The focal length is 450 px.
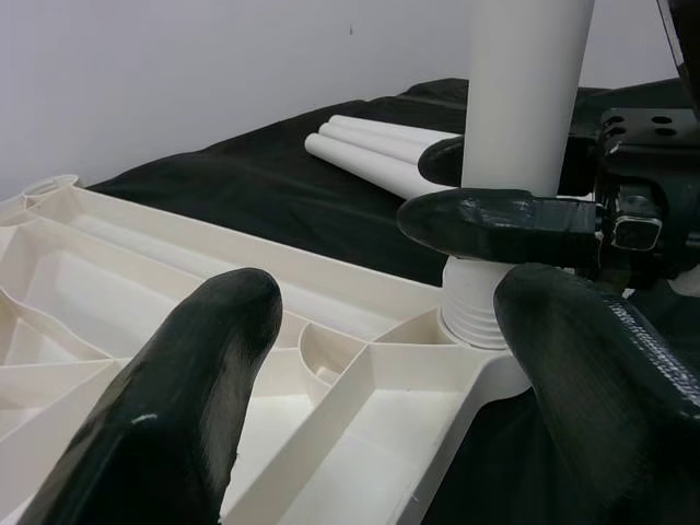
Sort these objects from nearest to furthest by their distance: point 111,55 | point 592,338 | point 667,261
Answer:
point 592,338 < point 667,261 < point 111,55

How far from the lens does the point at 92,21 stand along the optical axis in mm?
454

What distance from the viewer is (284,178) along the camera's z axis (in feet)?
1.65

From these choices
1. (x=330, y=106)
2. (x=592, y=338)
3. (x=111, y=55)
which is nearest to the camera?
(x=592, y=338)

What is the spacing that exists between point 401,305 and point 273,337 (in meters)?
0.16

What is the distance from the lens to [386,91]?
73.0 cm

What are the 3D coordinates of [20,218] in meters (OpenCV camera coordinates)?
(-0.351, -0.045, 0.446)

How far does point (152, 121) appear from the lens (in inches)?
20.49

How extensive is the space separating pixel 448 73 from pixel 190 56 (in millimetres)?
461

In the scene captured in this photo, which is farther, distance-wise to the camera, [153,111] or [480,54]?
[153,111]

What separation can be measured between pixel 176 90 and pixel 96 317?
32.4 centimetres

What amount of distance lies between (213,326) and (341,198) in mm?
401

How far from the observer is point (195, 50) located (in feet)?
1.71

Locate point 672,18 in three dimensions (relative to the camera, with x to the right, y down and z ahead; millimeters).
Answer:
(90, -71, 128)

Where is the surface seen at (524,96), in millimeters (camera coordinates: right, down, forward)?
(55, -56, 148)

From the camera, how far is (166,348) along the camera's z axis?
0.07 meters

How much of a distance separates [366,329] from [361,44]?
1.789 ft

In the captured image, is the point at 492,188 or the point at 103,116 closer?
the point at 492,188

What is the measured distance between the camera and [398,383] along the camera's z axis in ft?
0.72

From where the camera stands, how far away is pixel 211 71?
0.54 metres

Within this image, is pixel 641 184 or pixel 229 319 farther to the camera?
pixel 641 184

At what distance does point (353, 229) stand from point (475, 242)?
0.845 feet

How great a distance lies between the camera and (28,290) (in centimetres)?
36.4
